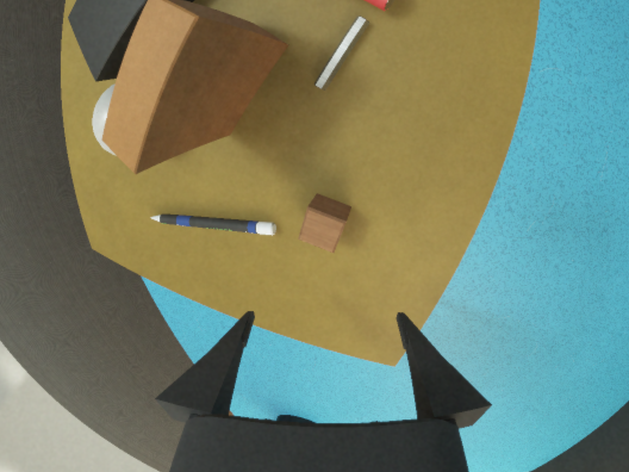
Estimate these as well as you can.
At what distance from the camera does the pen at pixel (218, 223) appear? 7.7 in
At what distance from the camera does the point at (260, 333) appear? 10.6 in
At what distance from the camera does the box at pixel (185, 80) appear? 3.2 in
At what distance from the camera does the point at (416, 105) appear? 5.1 in
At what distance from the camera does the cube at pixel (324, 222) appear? 6.1 in
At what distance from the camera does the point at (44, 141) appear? 12.9 in
